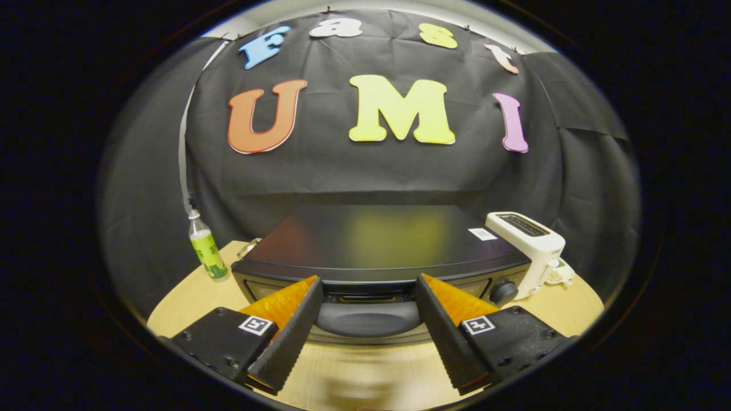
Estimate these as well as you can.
(1) Tell me the distance from the camera to the spot at pixel (x=304, y=222). Measure in centimetres. No need to be exact.
Solution: around 26 cm
(2) Looking at this photo, what's the depth of the spot at pixel (x=436, y=319)? Measure in centimetres. No need to be exact.
Solution: around 9 cm
(3) Let me check the distance from the spot at pixel (x=453, y=230) to the spot at pixel (x=397, y=346). Measure in centimetres. No need to be exact.
Solution: around 22 cm
(4) Please report the distance between the lens and the spot at pixel (x=453, y=230). Measure in centimetres. No need to be exact.
Solution: around 23 cm
